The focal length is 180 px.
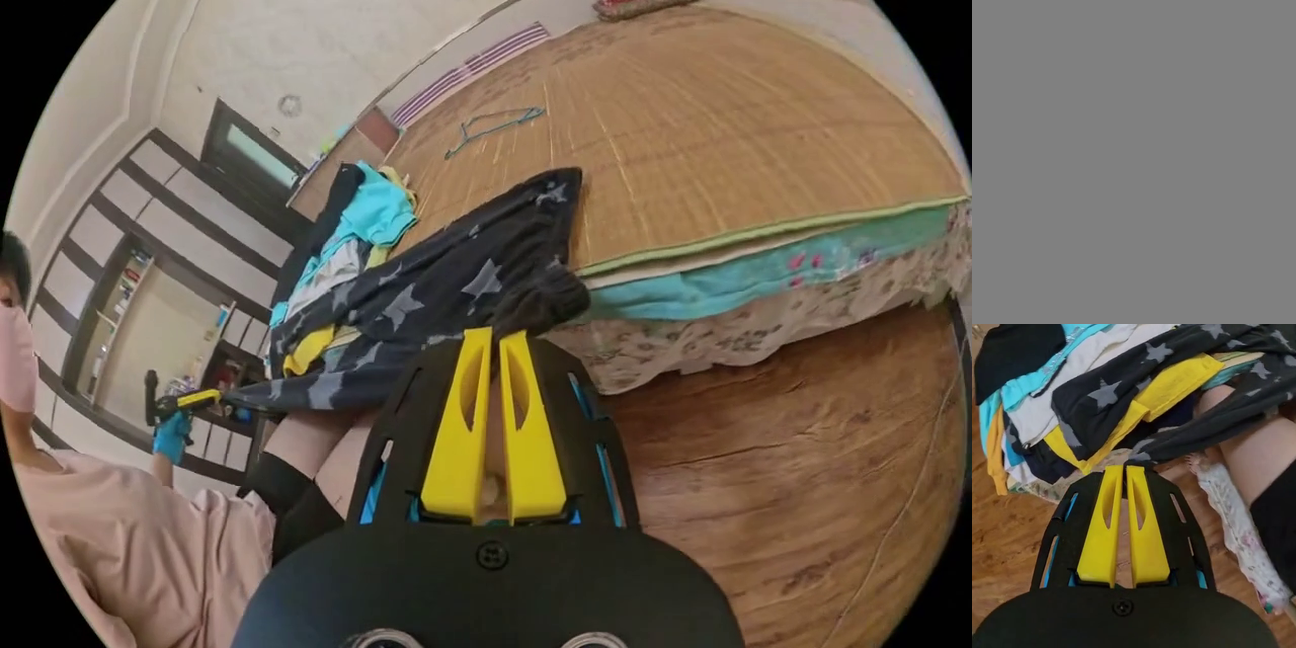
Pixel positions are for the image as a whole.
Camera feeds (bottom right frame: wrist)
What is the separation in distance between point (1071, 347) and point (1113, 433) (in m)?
0.245

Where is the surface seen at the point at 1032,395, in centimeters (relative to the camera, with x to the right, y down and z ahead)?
(-24.4, -21.3, 35.3)

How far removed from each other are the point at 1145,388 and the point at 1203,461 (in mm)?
238

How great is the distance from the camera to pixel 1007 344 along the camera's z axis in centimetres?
33.7

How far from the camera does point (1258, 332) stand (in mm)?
299

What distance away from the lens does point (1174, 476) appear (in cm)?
87.5

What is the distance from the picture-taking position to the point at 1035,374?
36.2cm

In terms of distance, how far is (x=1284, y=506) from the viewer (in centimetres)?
24.4

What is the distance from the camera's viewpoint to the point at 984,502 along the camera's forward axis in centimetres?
109.5

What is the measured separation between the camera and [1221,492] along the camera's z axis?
0.402 meters

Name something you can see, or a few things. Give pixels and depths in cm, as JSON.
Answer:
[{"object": "black star-printed pants", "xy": [1230, 337], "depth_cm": 30.2}]

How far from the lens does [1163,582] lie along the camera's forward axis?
0.065 meters

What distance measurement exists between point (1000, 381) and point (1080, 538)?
21.01 inches

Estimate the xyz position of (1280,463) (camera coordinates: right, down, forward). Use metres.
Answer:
(0.254, -0.033, 0.249)

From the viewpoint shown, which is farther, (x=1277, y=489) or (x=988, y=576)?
(x=988, y=576)

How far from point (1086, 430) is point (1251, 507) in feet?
1.189

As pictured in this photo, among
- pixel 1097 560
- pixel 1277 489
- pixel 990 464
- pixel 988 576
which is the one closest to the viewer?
pixel 1097 560
